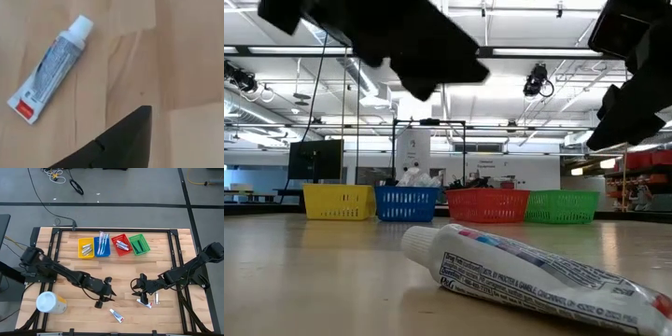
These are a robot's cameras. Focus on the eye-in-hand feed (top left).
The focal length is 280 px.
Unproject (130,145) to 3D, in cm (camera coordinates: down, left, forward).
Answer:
(1.6, -0.5, 7.5)

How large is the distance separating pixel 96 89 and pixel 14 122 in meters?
0.079

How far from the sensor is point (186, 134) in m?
0.193

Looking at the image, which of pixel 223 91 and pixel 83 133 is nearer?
pixel 223 91

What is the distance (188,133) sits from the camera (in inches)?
7.60

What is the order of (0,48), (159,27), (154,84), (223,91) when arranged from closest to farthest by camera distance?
(223,91)
(154,84)
(159,27)
(0,48)

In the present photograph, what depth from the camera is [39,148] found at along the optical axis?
0.801 ft

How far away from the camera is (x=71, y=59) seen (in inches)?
10.16

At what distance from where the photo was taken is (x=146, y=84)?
0.224 meters

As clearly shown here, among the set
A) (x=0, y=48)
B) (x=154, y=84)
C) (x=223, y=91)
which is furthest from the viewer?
(x=0, y=48)

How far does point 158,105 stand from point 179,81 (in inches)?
0.98

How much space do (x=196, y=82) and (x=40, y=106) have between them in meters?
0.133

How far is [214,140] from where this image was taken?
0.598 feet

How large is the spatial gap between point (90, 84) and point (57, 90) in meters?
0.032

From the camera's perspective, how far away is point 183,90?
20.8 centimetres

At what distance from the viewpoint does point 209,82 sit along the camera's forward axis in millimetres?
201

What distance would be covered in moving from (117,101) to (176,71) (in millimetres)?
53

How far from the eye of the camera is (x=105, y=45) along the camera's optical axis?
260 mm

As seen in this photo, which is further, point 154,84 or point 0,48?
point 0,48

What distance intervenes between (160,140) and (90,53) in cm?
10.7

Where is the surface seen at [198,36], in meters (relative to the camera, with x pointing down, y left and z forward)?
(-0.039, -0.071, 0.221)

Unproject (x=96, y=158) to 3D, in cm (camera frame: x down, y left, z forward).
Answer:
(1.7, 0.3, 6.8)

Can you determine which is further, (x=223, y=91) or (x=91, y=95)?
(x=91, y=95)
